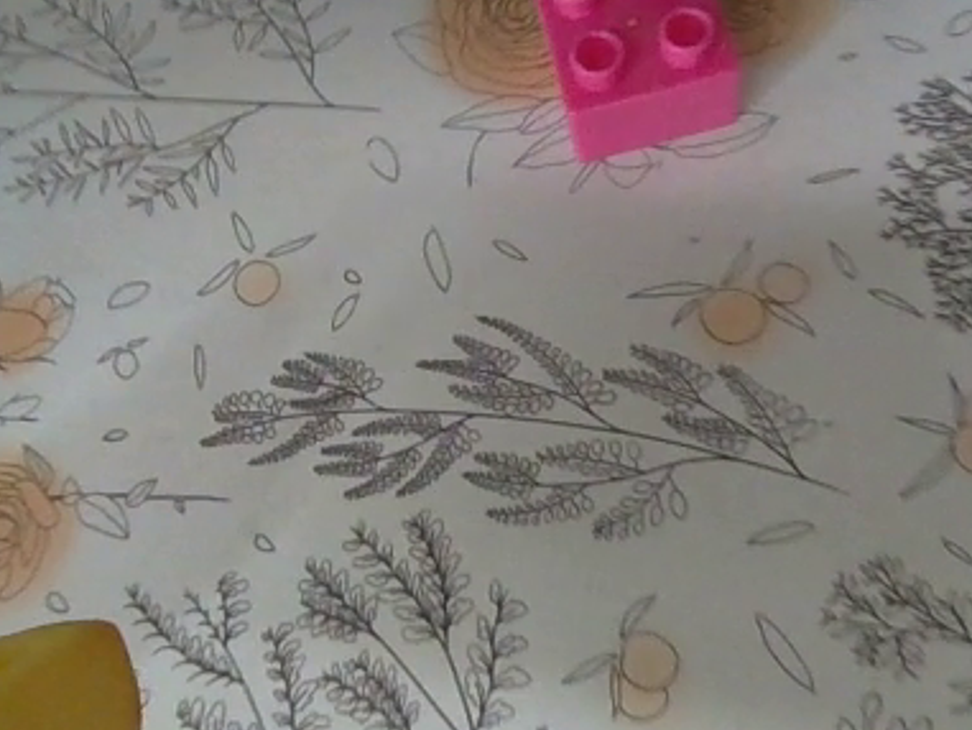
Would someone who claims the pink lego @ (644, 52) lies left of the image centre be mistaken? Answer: yes
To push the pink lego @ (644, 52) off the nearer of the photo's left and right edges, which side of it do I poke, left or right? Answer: left
